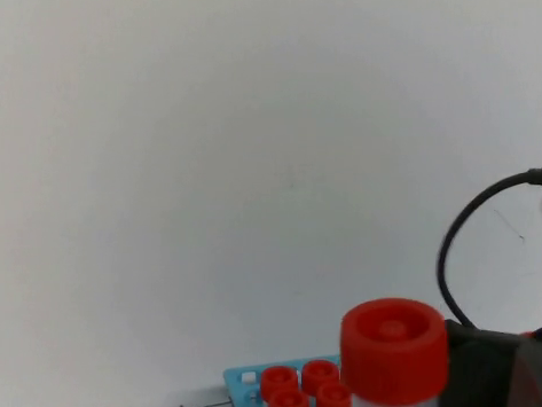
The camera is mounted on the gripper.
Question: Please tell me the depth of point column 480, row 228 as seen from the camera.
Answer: 71.3 centimetres

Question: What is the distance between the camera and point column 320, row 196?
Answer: 64.8 centimetres

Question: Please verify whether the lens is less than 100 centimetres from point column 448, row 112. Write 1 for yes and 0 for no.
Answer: 1

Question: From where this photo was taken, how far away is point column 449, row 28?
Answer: 63.2 centimetres

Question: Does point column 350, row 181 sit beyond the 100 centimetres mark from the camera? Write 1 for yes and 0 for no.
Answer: 0

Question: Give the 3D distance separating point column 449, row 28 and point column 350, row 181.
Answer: 16.5 centimetres

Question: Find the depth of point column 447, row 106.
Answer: 65.7 centimetres

